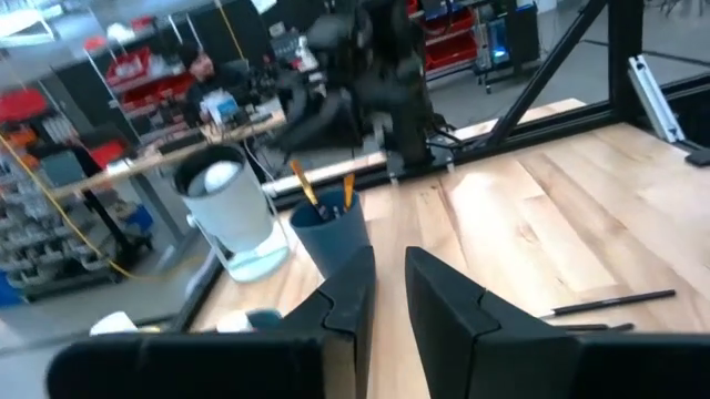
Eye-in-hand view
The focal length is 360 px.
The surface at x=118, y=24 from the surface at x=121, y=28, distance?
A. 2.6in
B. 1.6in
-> A. 2.6in
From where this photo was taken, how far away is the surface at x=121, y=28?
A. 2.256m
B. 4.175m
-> B. 4.175m
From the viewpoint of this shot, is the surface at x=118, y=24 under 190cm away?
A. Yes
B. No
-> B. No
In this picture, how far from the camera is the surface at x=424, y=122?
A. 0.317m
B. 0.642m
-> B. 0.642m
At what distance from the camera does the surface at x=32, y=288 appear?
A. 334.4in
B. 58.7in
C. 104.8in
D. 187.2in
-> C. 104.8in
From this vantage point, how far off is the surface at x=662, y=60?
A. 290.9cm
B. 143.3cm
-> A. 290.9cm
